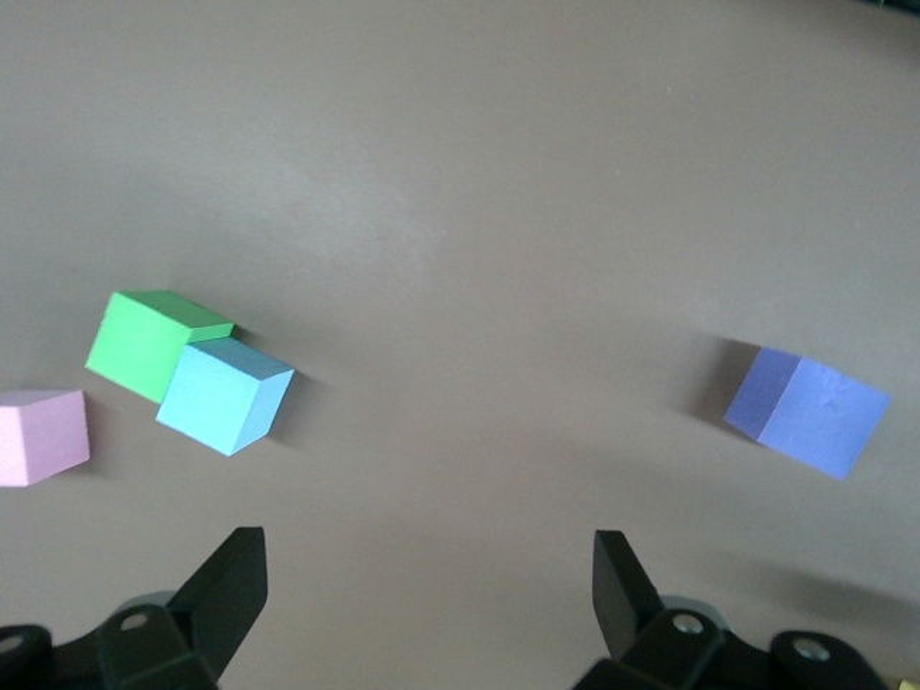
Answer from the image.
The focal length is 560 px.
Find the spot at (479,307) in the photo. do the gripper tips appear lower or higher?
lower
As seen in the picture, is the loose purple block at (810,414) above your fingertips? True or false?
true
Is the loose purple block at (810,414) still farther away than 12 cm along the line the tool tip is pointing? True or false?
true
